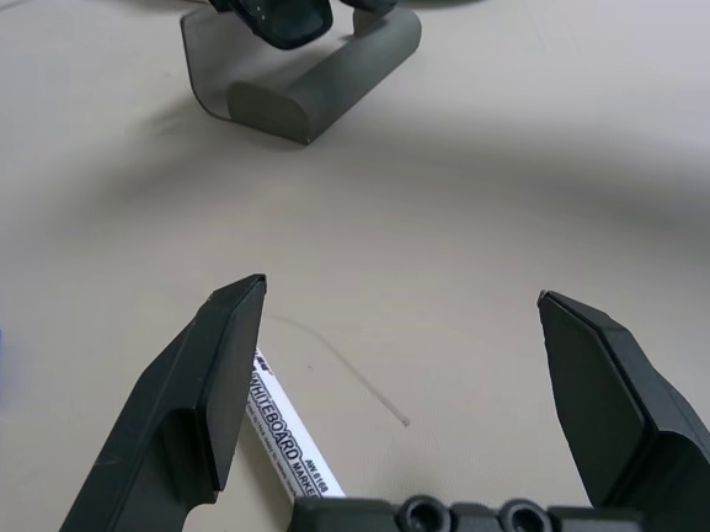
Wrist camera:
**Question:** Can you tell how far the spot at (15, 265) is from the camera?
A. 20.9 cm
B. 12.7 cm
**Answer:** A. 20.9 cm

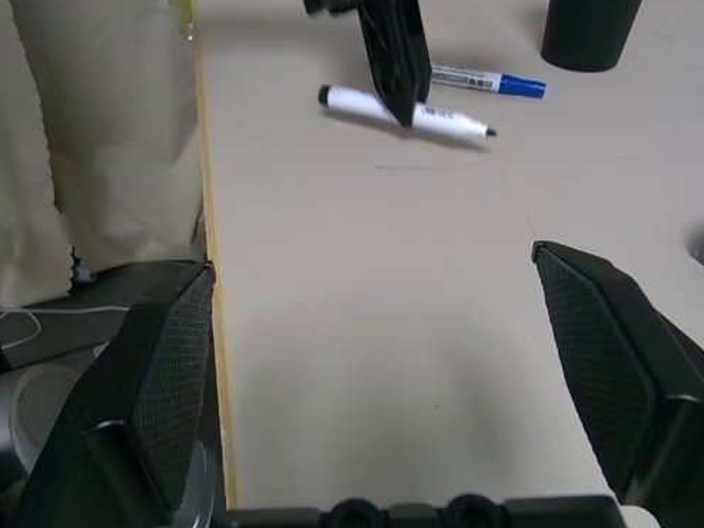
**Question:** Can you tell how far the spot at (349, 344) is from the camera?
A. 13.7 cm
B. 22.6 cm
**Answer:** B. 22.6 cm

